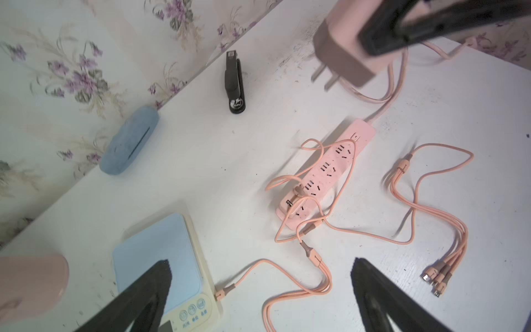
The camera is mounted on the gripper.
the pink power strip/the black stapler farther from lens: black stapler
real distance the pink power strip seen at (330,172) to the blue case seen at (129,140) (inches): 16
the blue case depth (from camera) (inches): 15
